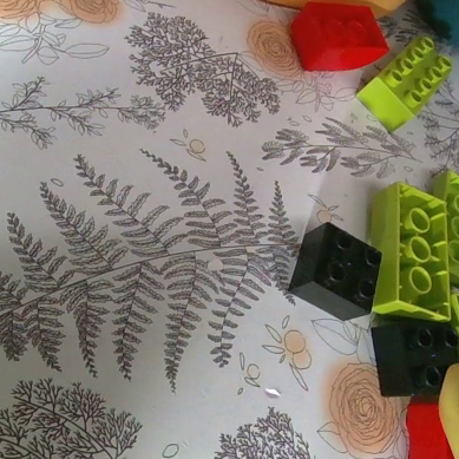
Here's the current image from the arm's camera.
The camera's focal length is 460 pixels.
Measured across, the lime square brick at column 395, row 94 comes to 1.2 inches.
